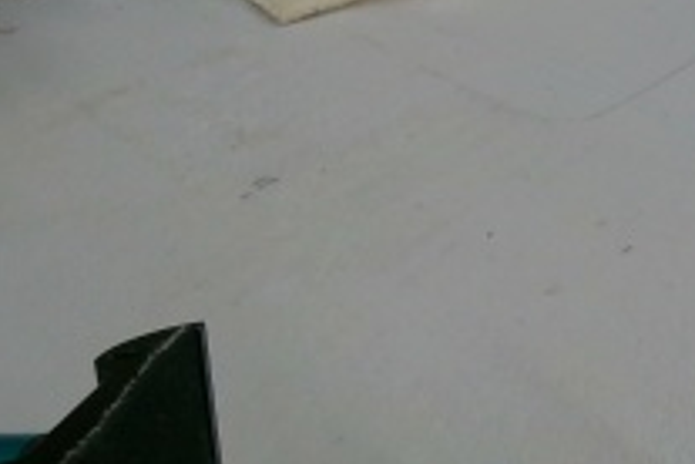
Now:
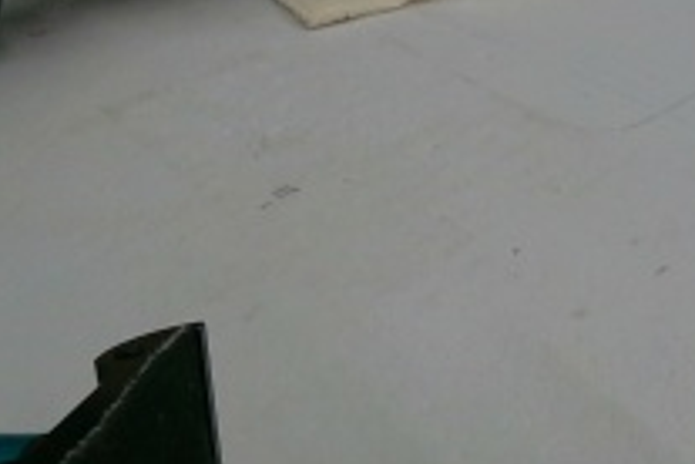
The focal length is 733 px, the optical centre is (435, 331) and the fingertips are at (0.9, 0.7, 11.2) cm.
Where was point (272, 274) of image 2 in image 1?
[256, 261]
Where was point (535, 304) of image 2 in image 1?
[510, 283]
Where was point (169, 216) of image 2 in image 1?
[151, 208]
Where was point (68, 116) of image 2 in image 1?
[44, 112]
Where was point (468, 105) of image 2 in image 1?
[438, 98]
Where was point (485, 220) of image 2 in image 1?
[459, 206]
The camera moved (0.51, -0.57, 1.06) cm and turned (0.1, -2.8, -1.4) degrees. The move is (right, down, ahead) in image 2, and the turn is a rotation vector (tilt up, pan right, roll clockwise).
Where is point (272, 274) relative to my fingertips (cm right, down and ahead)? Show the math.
In image 1: (256, 261)
Lens distortion: small
With the camera's turn undone = (256, 261) rotated by (-0.1, 2.8, 1.4) degrees = (295, 259)
Parallax in x = 295 − 272 = 23 px
Pixels from centre = 295 − 435 = -140 px
Depth = (focal length × move right − pixels from centre × move ahead) ÷ parallax = (733 × 0.51 − (-140) × 1.06) ÷ 23 = (373.83 − (-148.4)) ÷ 23 = 522.23 ÷ 23 = 22.7 cm
Right of the camera = (x − centre x) × depth ÷ focal length = (272 − 435) × 22.7 ÷ 733 = -5.0 cm
Down from the camera = (y − centre y) × depth ÷ focal length = (274 − 331) × 22.7 ÷ 733 = -1.8 cm
From the fingertips = (right, down, depth) − fingertips = (-5.0, -1.8, 22.7) − (0.9, 0.7, 11.2) = (-5.9, -2.5, 11.5) cm
Between the fingers? no
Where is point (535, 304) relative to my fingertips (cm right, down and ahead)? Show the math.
In image 1: (510, 283)
Lens distortion: small
With the camera's turn undone = (510, 283) rotated by (-0.1, 2.8, 1.4) degrees = (548, 286)
Parallax in y = 286 − 304 = -18 px
Pixels from centre = 286 − 331 = -45 px
Depth = (focal length × move down − pixels from centre × move ahead) ÷ parallax = (733 × (-0.57) − (-45) × 1.06) ÷ (-18) = (-417.81 − (-47.7)) ÷ (-18) = -370.11 ÷ (-18) = 20.6 cm
Right of the camera = (x − centre x) × depth ÷ focal length = (535 − 435) × 20.6 ÷ 733 = 2.8 cm
Down from the camera = (y − centre y) × depth ÷ focal length = (304 − 331) × 20.6 ÷ 733 = -0.8 cm
From the fingertips = (right, down, depth) − fingertips = (2.8, -0.8, 20.6) − (0.9, 0.7, 11.2) = (1.9, -1.5, 9.4) cm
Between the fingers? no
